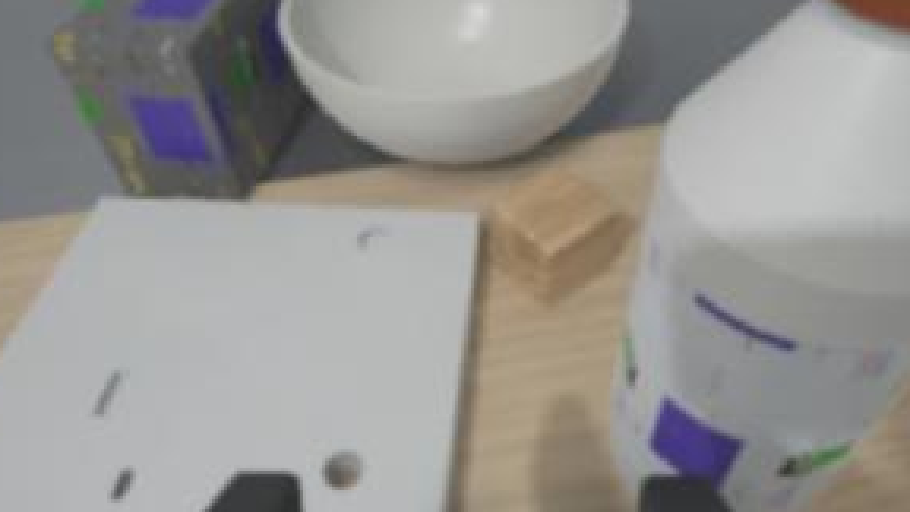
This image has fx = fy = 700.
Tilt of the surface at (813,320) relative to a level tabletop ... 90 deg
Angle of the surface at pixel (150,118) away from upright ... 0 deg
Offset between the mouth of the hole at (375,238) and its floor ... 0.005 m
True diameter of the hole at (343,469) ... 0.012 m
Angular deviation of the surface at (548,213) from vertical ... 90 deg
